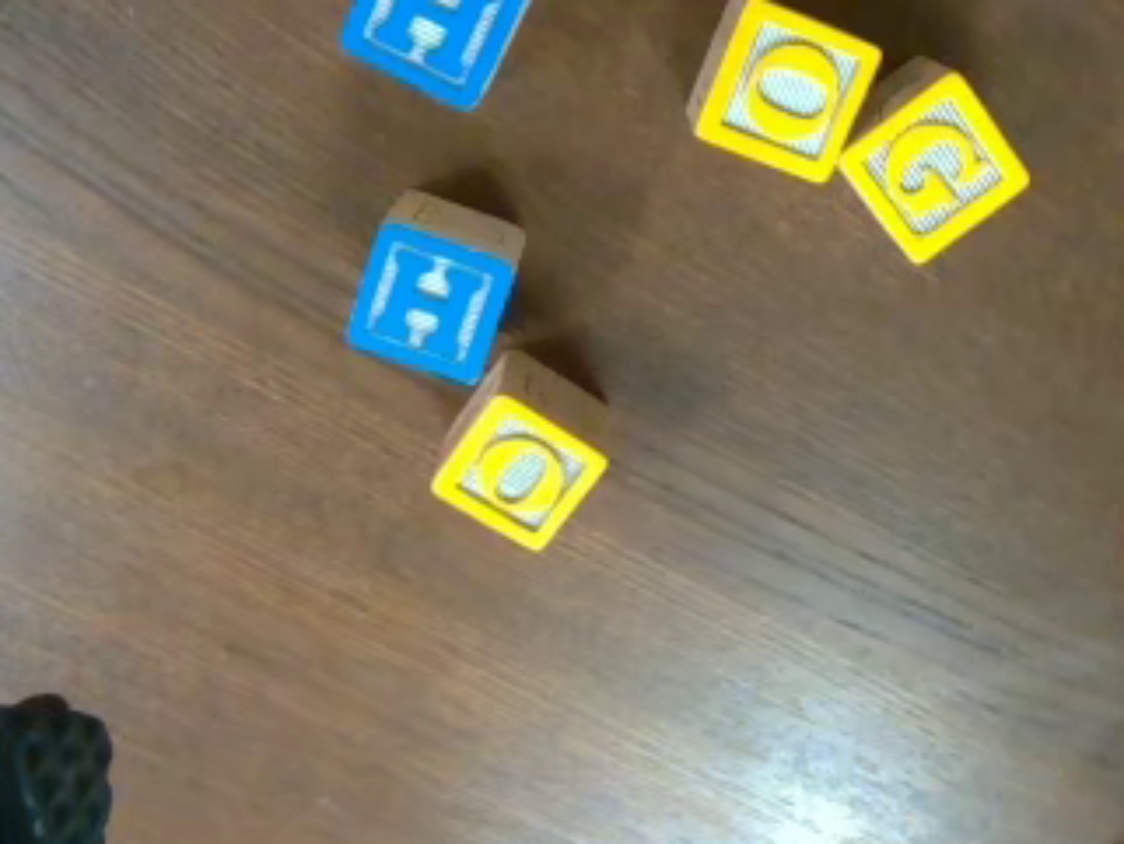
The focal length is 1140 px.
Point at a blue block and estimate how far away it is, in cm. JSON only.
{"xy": [435, 281], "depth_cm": 24.4}
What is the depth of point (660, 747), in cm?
32.8
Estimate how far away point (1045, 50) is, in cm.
26.2
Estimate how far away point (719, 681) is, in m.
0.32
